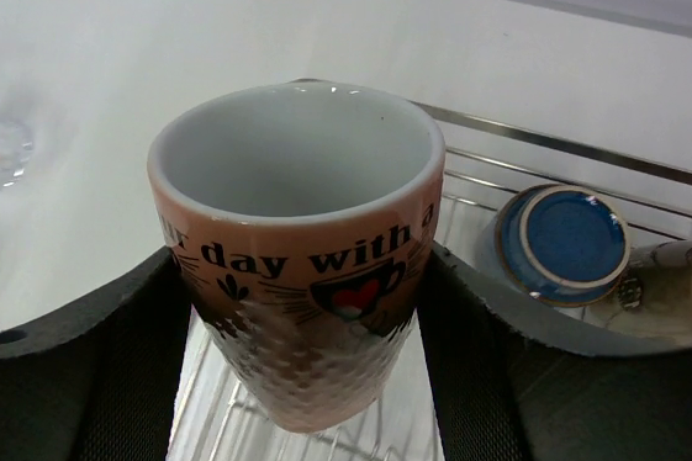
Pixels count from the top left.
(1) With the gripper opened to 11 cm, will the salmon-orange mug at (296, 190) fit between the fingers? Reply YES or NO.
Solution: YES
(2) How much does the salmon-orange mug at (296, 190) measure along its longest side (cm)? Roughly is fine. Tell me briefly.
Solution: About 10 cm, I think.
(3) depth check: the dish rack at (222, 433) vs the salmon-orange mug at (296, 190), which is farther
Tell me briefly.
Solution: It would be the dish rack.
